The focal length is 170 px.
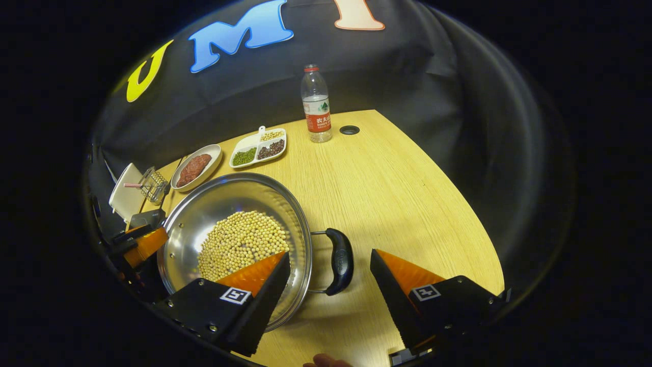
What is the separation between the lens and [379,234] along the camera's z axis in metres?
0.214

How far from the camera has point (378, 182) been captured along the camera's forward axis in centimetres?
28.6

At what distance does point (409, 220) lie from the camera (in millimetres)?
222

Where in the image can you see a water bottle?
(317, 104)

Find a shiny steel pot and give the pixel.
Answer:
[214, 209]

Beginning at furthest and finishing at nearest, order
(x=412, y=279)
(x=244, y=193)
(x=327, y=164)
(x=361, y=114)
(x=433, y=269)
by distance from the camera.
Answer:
1. (x=361, y=114)
2. (x=327, y=164)
3. (x=244, y=193)
4. (x=433, y=269)
5. (x=412, y=279)

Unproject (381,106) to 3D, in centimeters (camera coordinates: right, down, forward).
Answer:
(19.8, -33.3, 50.2)

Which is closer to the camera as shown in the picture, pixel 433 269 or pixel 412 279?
pixel 412 279

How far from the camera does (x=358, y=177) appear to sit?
300 mm

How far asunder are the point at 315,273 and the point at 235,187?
0.618ft

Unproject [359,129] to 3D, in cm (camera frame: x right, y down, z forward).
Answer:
(9.2, -18.4, 42.4)

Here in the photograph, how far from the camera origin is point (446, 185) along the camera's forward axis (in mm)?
258

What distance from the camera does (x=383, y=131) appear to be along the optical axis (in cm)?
41.0

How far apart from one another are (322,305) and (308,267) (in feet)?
0.268

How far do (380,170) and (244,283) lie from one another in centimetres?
29.8

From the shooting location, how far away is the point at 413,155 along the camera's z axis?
1.074 feet

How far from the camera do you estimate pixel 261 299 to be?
6.8 cm

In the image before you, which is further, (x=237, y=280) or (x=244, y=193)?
(x=244, y=193)

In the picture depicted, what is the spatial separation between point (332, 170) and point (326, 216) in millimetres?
117
